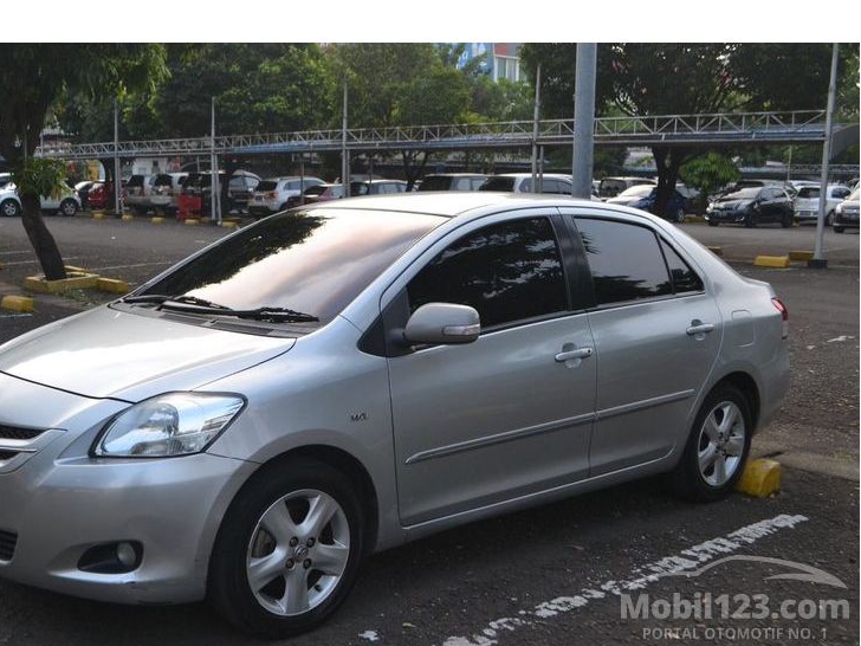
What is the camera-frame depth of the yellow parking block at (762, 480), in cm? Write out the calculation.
Edge pixels: (738, 484), (781, 484)
True size across the line of sight ≈ 23.4 cm
Apparent size = 781 - 738 = 43 px
Focal length ≈ 1050 px
Distance from the camera = focal length * true size / apparent size = 1050 * 23.4 / 43 = 571.4 cm
